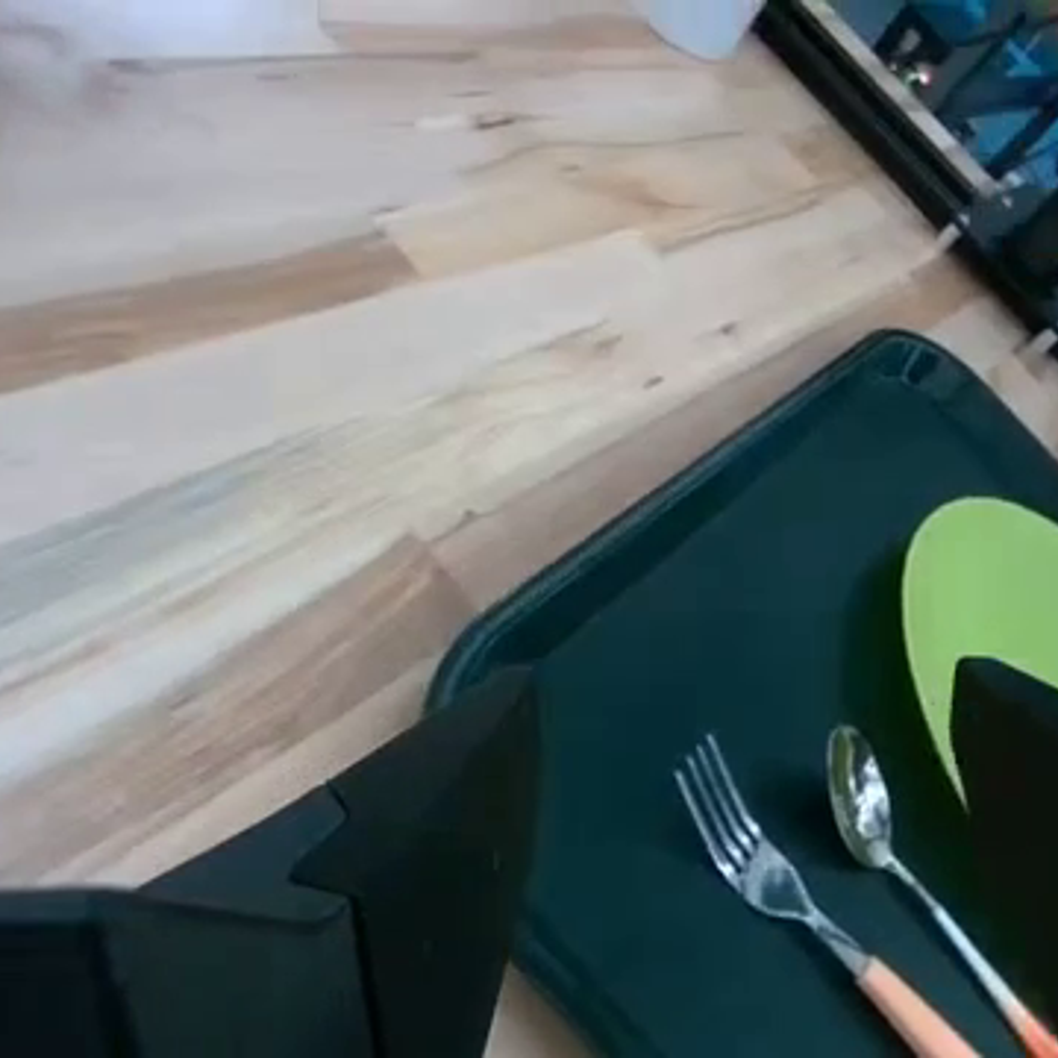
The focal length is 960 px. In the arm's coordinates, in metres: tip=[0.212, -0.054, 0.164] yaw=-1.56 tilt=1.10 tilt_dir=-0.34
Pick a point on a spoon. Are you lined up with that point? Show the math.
Spoon: at (862, 797)
Spot straight below the gripper: (290, 989)
Gap right in the image ≈ 0.177 m
Gap up in the image ≈ 0.078 m
Image right, in the arm's axes = (cos(yaw), sin(yaw)) = (cos(-1.56), sin(-1.56)) = (0.011, -1.000)
Image up, in the arm's axes = (-sin(yaw), cos(yaw)) = (1.000, 0.011)
Move = gap right × image right + gap up × image up = 0.177 × (0.011, -1.000) + 0.078 × (1.000, 0.011) = (0.080, -0.176) m
New position = tip + move = (0.212, -0.054) + (0.080, -0.176) = (0.292, -0.230) m
Length of the move = √(0.080² + (-0.176)²) = 0.193 m
Lined up (within 0.02 m)? 0.193 ≥ 0.02, so no
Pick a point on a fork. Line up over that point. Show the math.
Fork: at (756, 868)
Spot straight below the gripper: (290, 989)
Gap right in the image ≈ 0.143 m
Gap up in the image ≈ 0.051 m
Image right, in the arm's axes = (cos(yaw), sin(yaw)) = (cos(-1.56), sin(-1.56)) = (0.011, -1.000)
Image up, in the arm's axes = (-sin(yaw), cos(yaw)) = (1.000, 0.011)
Move = gap right × image right + gap up × image up = 0.143 × (0.011, -1.000) + 0.051 × (1.000, 0.011) = (0.053, -0.142) m
New position = tip + move = (0.212, -0.054) + (0.053, -0.142) = (0.265, -0.196) m
Length of the move = √(0.053² + (-0.142)²) = 0.152 m
Already lined up (within 0.02 m)? 0.152 ≥ 0.02, so no
